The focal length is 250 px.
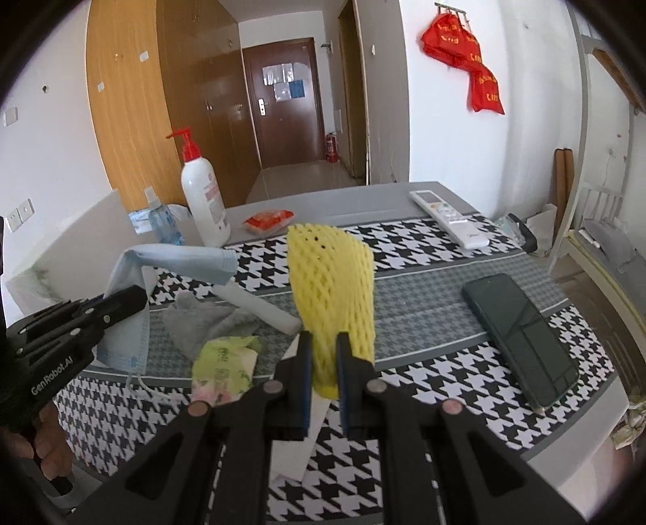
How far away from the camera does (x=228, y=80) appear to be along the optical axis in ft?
6.331

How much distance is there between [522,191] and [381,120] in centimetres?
115.4

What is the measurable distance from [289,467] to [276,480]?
0.017 metres

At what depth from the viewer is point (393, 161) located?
1402 millimetres

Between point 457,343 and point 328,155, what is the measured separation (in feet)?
11.930

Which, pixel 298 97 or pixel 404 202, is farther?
pixel 298 97

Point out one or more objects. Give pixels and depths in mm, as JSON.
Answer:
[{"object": "worktop", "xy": [424, 307], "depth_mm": 239}]

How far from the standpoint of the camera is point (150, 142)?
1.010 meters

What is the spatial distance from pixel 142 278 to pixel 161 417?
0.433 ft

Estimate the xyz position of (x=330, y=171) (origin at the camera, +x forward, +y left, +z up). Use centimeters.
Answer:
(305.7, -8.7, 136.3)

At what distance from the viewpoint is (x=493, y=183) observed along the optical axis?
1.266 metres

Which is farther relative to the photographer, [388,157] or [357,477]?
[388,157]

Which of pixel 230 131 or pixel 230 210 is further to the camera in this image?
pixel 230 131

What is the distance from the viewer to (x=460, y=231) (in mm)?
309

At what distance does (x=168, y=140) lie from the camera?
1034mm

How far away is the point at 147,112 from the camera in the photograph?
2.921 ft

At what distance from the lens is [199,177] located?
301 mm

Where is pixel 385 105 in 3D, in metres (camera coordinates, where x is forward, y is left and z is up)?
(1.265, -0.395, 1.071)
